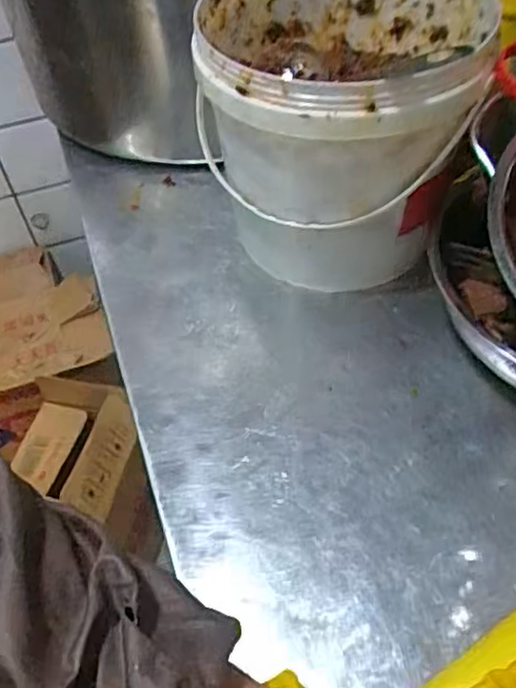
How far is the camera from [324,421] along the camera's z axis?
531 millimetres

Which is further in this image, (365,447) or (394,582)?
(365,447)

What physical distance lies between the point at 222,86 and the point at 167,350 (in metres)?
0.237

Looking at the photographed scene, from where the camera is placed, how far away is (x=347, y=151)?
0.465 meters

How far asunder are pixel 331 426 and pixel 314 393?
0.035 m

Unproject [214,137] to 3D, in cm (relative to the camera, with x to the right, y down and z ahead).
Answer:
(-4.4, -20.7, 64.1)

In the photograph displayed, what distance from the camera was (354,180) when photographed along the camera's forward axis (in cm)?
48.9

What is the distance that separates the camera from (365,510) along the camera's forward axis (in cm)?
48.2

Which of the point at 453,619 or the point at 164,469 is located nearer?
the point at 453,619

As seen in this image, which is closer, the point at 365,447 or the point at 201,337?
the point at 365,447

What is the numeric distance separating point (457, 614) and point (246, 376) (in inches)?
9.71

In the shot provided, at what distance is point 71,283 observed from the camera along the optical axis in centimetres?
128.7

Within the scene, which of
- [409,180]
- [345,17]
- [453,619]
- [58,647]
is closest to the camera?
[58,647]

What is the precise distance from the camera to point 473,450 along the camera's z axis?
50.4cm

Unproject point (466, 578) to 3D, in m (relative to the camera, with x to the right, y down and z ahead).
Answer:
(0.144, 0.161, 0.448)

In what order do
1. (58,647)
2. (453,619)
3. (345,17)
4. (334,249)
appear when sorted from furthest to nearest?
(345,17)
(334,249)
(453,619)
(58,647)

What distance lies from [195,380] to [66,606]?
1.034 ft

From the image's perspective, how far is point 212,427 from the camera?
1.751 ft

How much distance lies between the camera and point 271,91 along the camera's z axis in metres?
0.435

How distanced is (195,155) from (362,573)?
0.487m

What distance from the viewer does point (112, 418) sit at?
3.460ft

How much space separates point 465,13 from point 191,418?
0.415 meters

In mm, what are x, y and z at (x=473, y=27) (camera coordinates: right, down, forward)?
(181, -266, 535)
